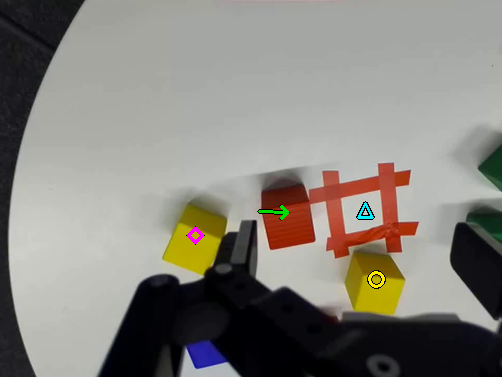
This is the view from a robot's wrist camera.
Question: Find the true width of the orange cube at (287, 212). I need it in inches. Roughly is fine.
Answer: 2 inches.

